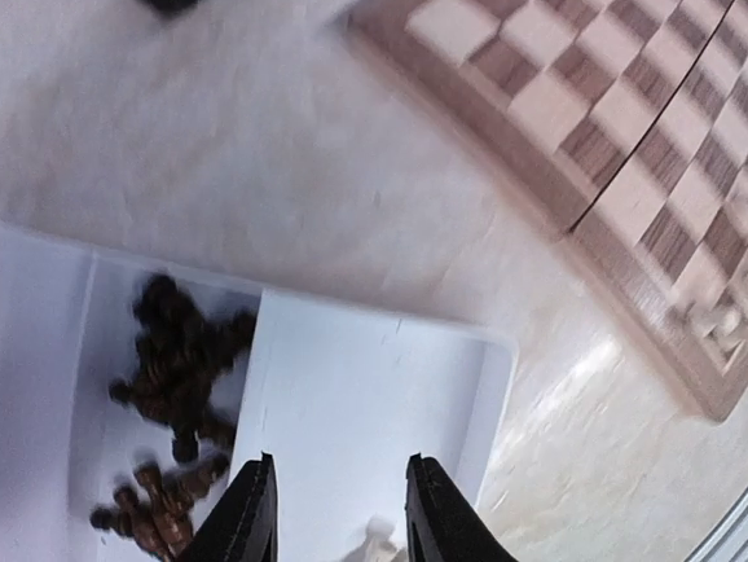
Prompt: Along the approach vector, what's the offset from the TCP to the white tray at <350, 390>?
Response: The white tray at <350, 390> is 9.3 cm ahead.

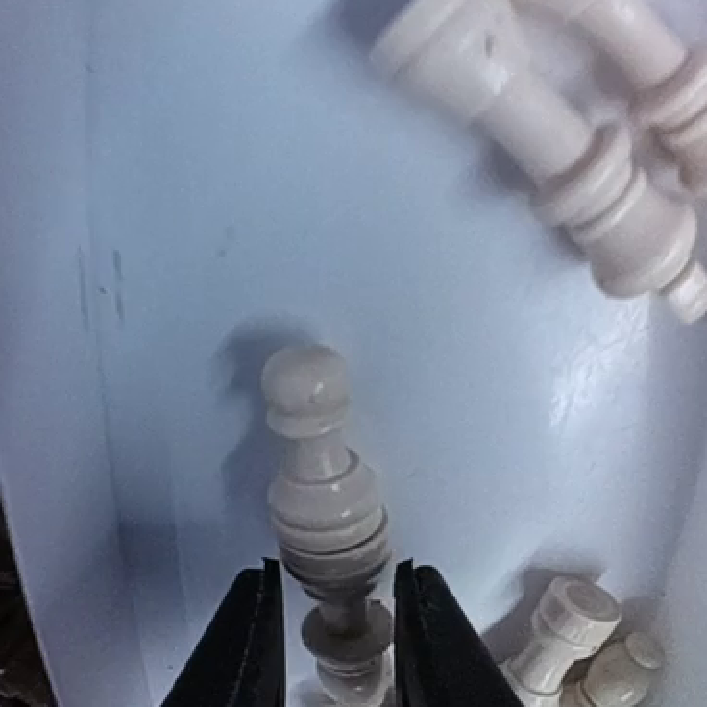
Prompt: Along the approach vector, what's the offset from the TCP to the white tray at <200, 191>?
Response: The white tray at <200, 191> is 2.6 cm ahead.

